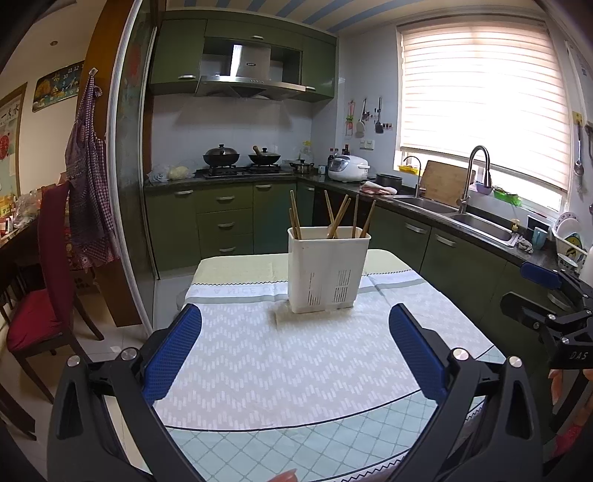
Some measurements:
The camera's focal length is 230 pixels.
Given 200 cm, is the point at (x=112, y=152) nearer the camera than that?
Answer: Yep.
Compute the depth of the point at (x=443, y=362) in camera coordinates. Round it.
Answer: 6 cm.
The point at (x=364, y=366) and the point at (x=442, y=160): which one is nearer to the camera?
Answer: The point at (x=364, y=366).
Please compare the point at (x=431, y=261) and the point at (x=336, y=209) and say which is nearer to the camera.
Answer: The point at (x=431, y=261).
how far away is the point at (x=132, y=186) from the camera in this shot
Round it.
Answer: 114 cm.
